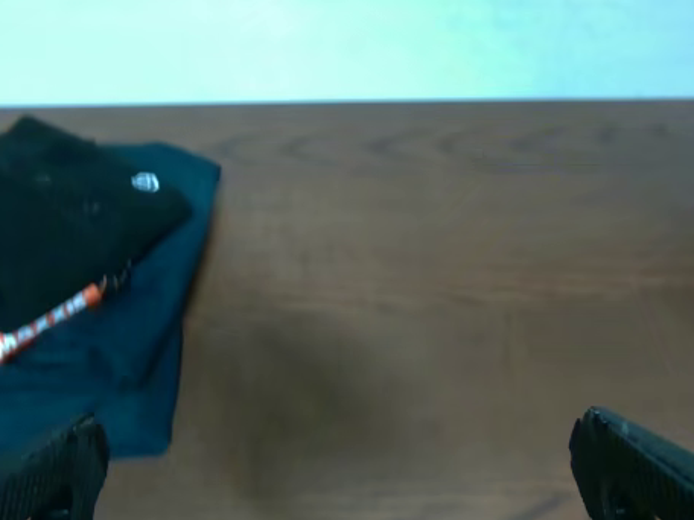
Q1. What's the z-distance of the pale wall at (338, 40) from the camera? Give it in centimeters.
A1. 62.0 cm

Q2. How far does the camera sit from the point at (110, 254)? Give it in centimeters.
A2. 37.2 cm

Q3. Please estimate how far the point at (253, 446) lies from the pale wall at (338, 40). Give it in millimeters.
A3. 487 mm

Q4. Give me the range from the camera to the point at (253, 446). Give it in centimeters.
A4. 39.0 cm

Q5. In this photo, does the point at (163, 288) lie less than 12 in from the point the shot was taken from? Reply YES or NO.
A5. NO

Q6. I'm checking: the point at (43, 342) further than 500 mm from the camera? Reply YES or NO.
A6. NO

